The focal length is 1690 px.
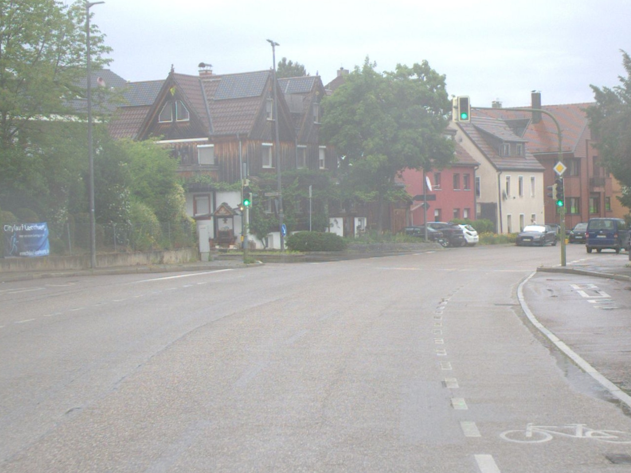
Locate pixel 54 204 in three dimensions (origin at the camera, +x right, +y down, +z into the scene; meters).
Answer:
(-8.00, -0.98, 51.91)

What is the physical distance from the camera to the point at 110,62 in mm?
54816

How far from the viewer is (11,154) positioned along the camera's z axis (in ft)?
165

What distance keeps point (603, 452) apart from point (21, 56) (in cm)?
4405

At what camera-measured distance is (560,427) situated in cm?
1335

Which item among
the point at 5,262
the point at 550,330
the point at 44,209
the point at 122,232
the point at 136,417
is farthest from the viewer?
the point at 122,232

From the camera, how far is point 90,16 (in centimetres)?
5426

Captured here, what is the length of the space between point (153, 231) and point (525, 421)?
46550mm

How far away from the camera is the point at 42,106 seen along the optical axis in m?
52.6

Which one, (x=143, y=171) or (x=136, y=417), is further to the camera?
(x=143, y=171)

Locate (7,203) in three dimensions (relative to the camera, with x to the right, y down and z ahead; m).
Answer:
(-8.67, -0.93, 47.76)

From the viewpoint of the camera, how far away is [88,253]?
53219mm

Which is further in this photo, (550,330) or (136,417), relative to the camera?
(550,330)

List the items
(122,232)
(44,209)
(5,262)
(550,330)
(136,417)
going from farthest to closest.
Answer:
(122,232), (44,209), (5,262), (550,330), (136,417)

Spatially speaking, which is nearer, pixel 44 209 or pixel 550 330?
pixel 550 330

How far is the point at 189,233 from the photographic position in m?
65.3

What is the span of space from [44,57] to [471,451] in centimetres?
4219

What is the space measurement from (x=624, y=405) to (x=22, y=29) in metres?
40.0

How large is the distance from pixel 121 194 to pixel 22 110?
6273 millimetres

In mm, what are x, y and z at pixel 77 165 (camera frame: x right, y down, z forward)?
(-7286, -2162, 51849)

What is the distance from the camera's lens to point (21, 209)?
51.2m

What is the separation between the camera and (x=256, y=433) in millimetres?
12762

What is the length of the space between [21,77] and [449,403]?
38.6 meters
